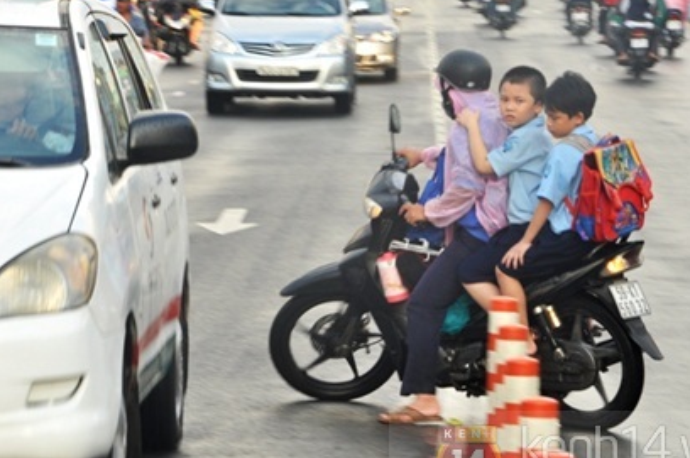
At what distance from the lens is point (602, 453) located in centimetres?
852

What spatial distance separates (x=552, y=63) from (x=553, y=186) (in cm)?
3080

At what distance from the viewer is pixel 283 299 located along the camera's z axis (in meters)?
12.6

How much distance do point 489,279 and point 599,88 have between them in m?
25.3

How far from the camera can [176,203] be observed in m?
8.35

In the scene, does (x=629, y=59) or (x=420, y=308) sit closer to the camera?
(x=420, y=308)

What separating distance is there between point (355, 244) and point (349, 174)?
1152 centimetres

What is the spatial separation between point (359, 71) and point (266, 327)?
2321 centimetres

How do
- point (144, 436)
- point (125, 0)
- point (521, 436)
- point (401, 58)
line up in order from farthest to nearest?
point (401, 58), point (125, 0), point (144, 436), point (521, 436)

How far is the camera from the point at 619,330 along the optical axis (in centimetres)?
875

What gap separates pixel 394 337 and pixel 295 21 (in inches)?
783

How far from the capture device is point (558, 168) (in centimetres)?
857

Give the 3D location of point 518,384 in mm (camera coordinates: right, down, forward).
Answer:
(465, 418, 5965)

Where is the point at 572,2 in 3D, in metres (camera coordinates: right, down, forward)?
(4.64, -4.63, 45.24)

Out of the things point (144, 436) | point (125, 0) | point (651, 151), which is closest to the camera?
point (144, 436)

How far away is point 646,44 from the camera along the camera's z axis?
35.2m

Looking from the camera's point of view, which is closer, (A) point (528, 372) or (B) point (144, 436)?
(A) point (528, 372)

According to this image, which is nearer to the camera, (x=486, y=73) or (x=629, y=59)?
(x=486, y=73)

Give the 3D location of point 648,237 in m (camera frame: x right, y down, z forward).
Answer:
(2.25, 0.06, 16.47)

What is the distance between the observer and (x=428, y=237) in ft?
29.8

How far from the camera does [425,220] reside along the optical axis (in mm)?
8840

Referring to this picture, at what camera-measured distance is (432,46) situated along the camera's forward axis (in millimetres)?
44310

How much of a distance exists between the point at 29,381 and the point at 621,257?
3.43m
